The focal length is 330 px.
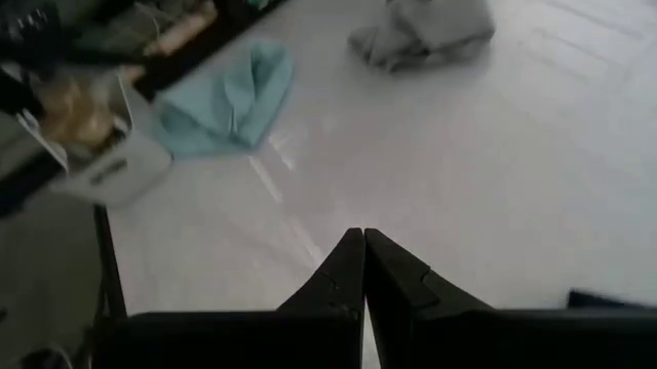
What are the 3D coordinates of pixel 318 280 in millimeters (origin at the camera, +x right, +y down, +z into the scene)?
(-3, 20, 70)

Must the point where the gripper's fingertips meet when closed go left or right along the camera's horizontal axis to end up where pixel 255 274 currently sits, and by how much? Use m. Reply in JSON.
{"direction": "left", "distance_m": 0.098}

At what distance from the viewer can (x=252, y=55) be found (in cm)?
46.8

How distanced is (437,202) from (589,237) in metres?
0.13

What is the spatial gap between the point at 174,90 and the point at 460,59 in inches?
16.50

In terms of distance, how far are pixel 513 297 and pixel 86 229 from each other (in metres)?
0.57

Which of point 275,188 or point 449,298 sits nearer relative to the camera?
point 449,298

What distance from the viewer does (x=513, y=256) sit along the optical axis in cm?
29.4

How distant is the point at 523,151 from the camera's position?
1.101 ft

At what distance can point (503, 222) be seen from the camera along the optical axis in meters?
0.31

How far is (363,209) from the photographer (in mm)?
363

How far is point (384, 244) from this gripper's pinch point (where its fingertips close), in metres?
0.02

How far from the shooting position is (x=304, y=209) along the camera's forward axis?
15.27 inches

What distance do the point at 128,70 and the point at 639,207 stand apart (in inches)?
31.34

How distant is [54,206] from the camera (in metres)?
0.55

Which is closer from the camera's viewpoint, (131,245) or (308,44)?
(131,245)

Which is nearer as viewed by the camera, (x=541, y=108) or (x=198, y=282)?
(x=541, y=108)

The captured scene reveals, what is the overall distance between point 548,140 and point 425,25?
17.9 cm

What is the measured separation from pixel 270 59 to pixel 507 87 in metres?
0.31

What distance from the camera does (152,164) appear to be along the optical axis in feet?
1.54

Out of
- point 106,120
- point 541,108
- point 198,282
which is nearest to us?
point 541,108

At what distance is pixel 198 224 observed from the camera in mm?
430

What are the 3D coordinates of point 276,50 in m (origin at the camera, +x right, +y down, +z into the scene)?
(-0.083, -0.196, 0.480)

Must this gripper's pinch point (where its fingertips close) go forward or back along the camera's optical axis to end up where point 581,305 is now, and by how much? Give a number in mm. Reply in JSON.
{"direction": "forward", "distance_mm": 142}

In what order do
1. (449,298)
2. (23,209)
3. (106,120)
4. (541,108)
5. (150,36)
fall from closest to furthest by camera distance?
(449,298), (541,108), (106,120), (23,209), (150,36)

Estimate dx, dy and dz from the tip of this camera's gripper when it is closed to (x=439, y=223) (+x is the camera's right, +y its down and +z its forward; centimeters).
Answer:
(9.4, 1.9, 22.0)

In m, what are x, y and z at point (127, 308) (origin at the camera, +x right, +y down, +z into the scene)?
(-0.253, 0.149, 0.405)
